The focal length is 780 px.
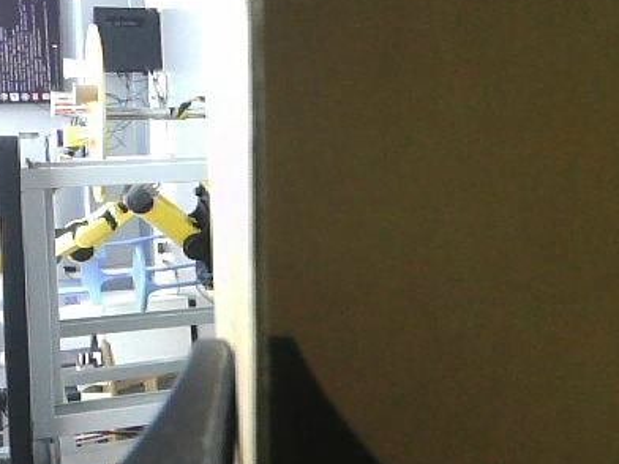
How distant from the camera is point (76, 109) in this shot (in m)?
3.780

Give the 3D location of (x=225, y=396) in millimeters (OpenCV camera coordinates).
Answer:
(-10, 20, 97)

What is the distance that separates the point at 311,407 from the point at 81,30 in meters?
5.339

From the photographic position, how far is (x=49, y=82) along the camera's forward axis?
16.422ft

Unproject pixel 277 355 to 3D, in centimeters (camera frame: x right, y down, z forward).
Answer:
(-0.5, 1.7, 10.8)

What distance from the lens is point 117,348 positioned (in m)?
3.245

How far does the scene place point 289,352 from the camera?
0.111 m

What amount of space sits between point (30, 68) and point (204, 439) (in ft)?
17.430

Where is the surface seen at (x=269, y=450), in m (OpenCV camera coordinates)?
(-0.004, 0.023, 0.085)

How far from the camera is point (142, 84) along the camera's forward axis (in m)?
5.061

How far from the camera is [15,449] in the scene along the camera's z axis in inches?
63.12

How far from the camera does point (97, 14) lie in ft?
16.043

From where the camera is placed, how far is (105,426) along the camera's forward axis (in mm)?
1702

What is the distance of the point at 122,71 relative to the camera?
4.986 metres

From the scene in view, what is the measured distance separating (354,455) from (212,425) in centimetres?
1.6
